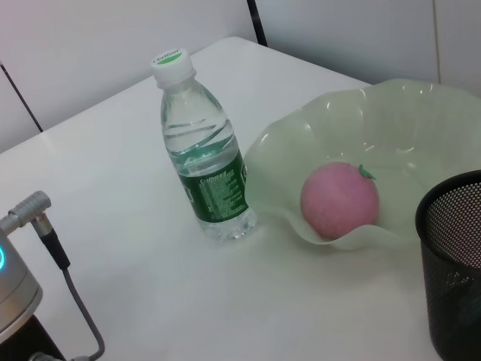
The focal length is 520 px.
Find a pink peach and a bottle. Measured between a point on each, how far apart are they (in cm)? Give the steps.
Pink peach: at (341, 200), depth ≈ 40.6 cm
Bottle: at (205, 156), depth ≈ 43.2 cm
Gap in the image plane ≈ 11.2 cm
Depth gap = 43.2 - 40.6 = 2.6 cm
Distance = √(gap in the image plane² + depth gap²) = √(11.2² + 2.6²) = 11.5 cm
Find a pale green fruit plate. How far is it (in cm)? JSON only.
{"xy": [412, 130], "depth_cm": 49.3}
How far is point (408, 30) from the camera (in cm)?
55.0
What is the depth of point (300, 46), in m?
0.782
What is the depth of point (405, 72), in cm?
58.9
